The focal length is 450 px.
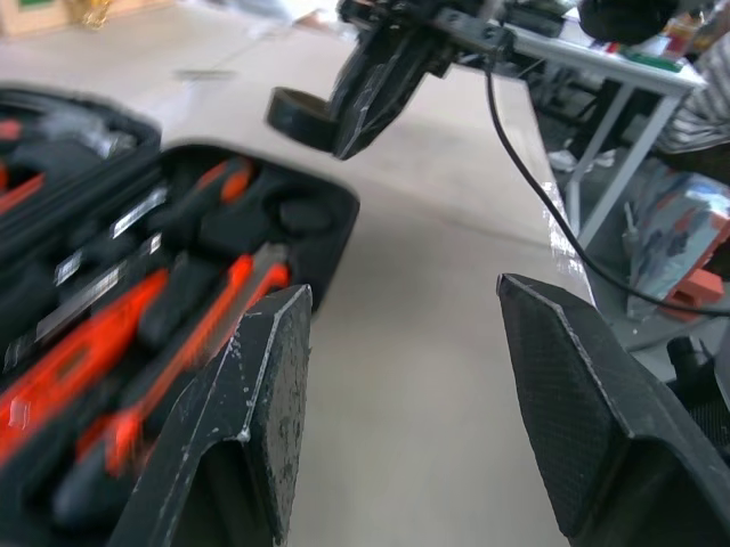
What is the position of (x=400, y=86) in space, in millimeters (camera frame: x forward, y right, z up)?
(210, 16, 88)

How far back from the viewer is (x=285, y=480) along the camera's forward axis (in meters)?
0.071

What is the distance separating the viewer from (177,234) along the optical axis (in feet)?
0.794

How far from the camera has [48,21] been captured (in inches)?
18.80

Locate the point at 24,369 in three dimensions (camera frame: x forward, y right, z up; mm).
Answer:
(169, -129, -36)

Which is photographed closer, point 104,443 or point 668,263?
point 104,443

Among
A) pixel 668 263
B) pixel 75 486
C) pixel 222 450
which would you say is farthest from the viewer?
pixel 668 263

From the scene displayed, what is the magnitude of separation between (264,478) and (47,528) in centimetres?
11.7

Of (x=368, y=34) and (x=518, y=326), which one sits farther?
(x=368, y=34)

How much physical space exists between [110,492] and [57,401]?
0.040 metres

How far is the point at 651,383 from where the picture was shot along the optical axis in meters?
0.062

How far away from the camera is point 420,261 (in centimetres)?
29.3

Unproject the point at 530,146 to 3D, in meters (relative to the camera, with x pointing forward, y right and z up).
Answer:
(0.475, 0.174, 0.135)

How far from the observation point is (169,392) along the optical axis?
17.4cm

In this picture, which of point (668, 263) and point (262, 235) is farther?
point (668, 263)

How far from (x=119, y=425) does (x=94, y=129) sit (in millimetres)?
221

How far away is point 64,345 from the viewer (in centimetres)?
17.6

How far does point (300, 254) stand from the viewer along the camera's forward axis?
9.76 inches

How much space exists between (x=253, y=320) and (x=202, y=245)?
184 millimetres

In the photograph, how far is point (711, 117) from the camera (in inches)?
51.30

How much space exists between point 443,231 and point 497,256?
0.139ft

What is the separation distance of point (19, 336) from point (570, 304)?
0.202 meters

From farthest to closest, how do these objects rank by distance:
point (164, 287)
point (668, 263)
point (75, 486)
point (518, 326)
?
point (668, 263)
point (164, 287)
point (75, 486)
point (518, 326)
